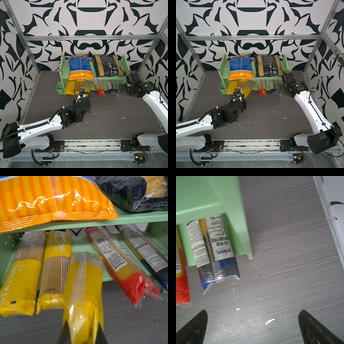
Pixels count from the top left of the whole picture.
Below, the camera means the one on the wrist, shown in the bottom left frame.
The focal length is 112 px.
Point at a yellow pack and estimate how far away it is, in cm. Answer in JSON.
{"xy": [20, 285], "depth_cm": 23.3}
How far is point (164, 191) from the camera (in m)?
0.161
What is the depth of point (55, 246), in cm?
32.8
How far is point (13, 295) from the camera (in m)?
0.219
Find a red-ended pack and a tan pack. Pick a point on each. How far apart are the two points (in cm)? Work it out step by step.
Red-ended pack: at (121, 268), depth ≈ 26.2 cm
Tan pack: at (56, 268), depth ≈ 26.9 cm
Difference in the image plane ≈ 15.1 cm
Depth difference = 26.9 - 26.2 = 0.7 cm
Straight-line distance = √(difference in the image plane² + depth difference²) = √(15.1² + 0.7²) = 15.1 cm
